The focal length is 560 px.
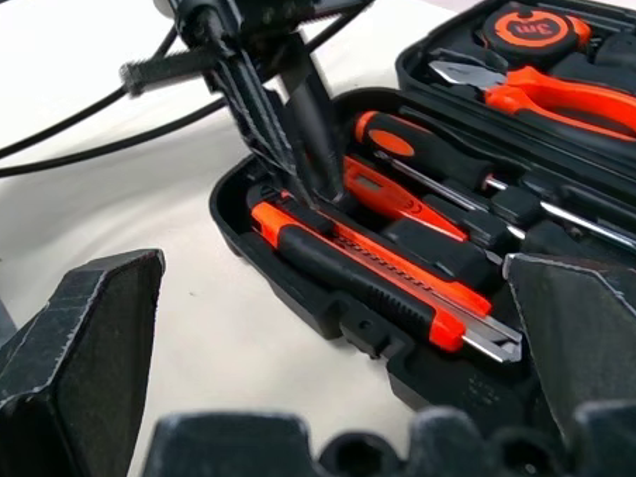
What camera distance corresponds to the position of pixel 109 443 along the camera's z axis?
0.225 feet

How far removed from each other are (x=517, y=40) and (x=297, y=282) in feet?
0.683

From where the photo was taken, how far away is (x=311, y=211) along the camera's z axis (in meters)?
0.262

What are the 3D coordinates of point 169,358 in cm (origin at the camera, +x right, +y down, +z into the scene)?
(-6.7, 5.4, 24.9)

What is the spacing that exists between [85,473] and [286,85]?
212mm

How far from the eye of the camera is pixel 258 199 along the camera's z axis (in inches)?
10.94

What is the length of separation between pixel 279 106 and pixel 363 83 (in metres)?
0.151

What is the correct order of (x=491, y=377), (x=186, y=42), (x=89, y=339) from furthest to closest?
(x=186, y=42)
(x=491, y=377)
(x=89, y=339)

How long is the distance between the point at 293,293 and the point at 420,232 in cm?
6.4

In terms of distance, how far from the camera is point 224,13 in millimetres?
226

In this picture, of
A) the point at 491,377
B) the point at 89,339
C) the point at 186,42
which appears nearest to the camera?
the point at 89,339

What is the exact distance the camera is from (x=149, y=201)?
0.323 metres

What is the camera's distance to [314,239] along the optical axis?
0.248 meters

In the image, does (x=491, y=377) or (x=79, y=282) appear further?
(x=491, y=377)

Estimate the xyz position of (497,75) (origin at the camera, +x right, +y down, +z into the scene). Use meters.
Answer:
(0.102, -0.093, 0.322)

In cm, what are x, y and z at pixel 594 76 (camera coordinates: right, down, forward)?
(15.0, -8.8, 30.9)

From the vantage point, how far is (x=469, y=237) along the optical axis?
0.252 meters

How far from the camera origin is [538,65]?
1.080 ft

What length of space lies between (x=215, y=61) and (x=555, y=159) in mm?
162

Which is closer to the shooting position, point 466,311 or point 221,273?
point 466,311

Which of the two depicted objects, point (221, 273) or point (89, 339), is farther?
point (221, 273)

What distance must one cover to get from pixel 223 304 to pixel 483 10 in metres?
0.260

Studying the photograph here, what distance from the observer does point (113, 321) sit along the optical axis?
0.240 ft
